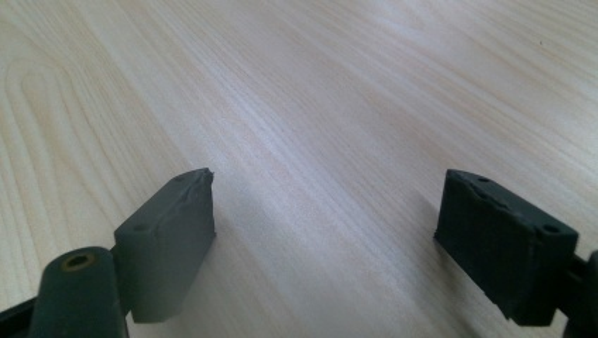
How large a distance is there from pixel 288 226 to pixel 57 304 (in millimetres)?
68

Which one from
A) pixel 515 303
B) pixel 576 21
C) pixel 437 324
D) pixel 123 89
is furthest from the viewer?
pixel 576 21

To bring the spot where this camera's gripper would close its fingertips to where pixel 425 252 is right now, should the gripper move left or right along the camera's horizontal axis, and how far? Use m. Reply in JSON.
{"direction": "right", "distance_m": 0.033}

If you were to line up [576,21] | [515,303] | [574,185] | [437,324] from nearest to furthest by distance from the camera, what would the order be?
[515,303]
[437,324]
[574,185]
[576,21]

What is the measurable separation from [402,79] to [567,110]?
0.231 ft

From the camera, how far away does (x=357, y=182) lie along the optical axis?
115mm

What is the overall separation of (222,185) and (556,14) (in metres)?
0.193

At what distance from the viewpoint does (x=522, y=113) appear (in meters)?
0.130

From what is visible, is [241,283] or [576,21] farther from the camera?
[576,21]

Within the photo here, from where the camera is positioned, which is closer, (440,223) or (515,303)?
(515,303)

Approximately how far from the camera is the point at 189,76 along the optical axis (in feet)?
0.463

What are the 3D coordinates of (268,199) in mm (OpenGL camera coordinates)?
(-11, -11, -112)

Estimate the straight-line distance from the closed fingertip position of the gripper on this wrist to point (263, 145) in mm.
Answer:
30

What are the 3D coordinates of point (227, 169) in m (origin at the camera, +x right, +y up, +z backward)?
(-0.027, 0.000, -0.117)

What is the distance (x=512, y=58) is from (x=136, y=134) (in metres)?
0.175

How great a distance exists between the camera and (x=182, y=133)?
126 mm

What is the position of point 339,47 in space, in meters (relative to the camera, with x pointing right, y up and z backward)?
(0.020, 0.060, -0.150)

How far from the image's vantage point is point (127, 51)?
150 mm

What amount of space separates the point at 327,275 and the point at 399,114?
73 mm

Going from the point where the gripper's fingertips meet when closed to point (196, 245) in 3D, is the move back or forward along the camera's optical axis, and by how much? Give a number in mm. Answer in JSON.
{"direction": "back", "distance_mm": 32}

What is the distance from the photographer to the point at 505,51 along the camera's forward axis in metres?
0.148

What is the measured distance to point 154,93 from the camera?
0.448 feet

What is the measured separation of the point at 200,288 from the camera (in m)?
0.097

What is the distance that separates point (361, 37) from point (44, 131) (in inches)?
5.87

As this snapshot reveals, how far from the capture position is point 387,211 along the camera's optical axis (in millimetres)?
109

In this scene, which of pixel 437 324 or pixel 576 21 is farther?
pixel 576 21

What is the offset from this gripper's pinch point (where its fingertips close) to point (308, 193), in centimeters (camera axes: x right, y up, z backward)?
(-0.5, -0.3, 0.0)
